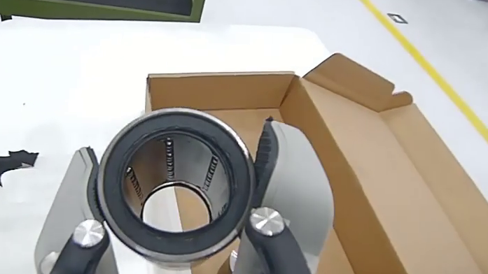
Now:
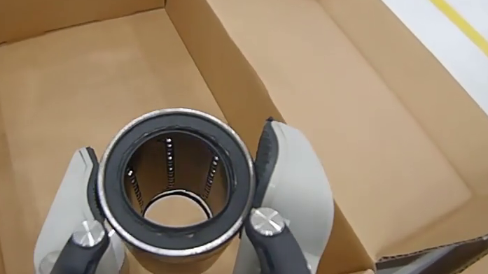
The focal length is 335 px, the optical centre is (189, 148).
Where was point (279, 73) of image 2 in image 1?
[366, 174]
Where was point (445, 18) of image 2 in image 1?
[484, 139]
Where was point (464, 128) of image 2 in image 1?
out of view
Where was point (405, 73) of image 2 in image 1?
[448, 188]
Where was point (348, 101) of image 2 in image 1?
[408, 201]
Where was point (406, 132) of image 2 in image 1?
[446, 232]
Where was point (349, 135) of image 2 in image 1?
[409, 225]
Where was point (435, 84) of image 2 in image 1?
[471, 201]
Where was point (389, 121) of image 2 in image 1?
[435, 222]
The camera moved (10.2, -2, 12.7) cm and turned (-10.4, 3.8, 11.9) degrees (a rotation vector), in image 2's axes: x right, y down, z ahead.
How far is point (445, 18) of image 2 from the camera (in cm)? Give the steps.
Same point in image 1: (484, 139)
Lens distortion: too large to triangulate
Depth ≈ 130.6 cm
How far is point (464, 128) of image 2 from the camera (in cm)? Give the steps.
Same point in image 1: out of view, so can't triangulate
Depth ≈ 31.0 cm
